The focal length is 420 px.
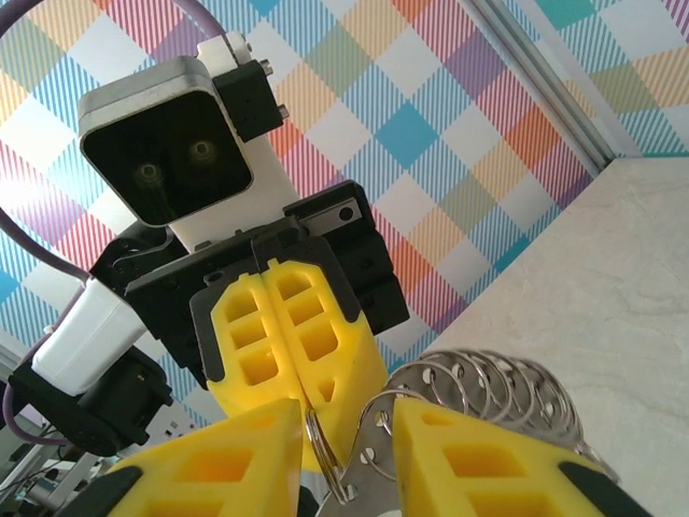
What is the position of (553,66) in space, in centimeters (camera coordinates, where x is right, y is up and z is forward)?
(37.6, 33.9, 73.4)

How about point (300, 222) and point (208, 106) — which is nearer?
point (208, 106)

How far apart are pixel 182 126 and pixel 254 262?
0.176 feet

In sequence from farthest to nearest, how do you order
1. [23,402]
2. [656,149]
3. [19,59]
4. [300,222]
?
[656,149] > [19,59] > [23,402] > [300,222]

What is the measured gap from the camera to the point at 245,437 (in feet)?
0.238

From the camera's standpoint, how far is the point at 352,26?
2.328 ft

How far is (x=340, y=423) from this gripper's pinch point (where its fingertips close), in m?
0.018

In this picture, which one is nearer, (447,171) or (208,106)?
(208,106)

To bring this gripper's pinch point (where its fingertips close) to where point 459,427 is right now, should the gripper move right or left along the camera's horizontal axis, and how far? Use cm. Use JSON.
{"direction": "right", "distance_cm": 2.0}

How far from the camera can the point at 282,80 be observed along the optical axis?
0.712 meters

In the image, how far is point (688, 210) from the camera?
0.557 metres

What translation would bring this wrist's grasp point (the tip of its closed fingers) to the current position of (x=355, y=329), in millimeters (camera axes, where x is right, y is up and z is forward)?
(3, 15, 32)

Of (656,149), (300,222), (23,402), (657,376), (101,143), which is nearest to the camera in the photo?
(101,143)

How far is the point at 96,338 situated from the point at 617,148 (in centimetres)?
87.5

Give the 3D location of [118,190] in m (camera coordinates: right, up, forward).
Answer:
(-0.069, 0.022, 0.132)

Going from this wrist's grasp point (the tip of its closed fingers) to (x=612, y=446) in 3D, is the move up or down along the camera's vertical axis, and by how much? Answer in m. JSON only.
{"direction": "down", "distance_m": 0.151}

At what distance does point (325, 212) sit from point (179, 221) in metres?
0.058

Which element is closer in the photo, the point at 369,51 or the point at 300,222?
the point at 300,222

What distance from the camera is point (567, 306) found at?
595 millimetres

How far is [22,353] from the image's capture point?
0.747 metres

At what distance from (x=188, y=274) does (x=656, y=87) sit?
0.725m

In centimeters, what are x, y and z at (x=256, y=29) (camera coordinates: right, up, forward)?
(-13.6, 37.8, 69.0)

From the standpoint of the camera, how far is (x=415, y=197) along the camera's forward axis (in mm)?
787

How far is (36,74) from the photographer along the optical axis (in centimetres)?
65.9

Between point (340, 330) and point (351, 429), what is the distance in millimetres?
28

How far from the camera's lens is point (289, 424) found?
0.254 ft

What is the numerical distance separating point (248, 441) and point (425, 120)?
763 mm
